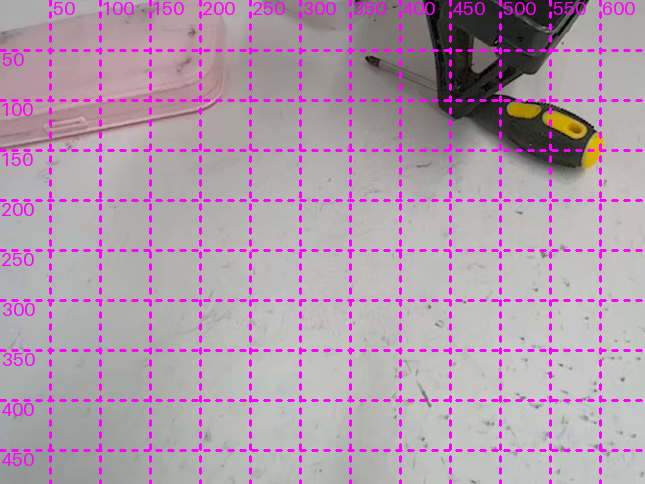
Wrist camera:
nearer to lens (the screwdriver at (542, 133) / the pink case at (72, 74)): screwdriver
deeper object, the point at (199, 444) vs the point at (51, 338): point at (51, 338)
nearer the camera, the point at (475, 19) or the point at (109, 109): point at (475, 19)
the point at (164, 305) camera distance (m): 0.308
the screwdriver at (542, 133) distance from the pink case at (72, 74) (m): 0.291
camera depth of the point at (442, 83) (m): 0.318
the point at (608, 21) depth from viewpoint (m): 0.352
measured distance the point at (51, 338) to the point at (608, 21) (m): 0.365
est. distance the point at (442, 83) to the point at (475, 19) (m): 0.081
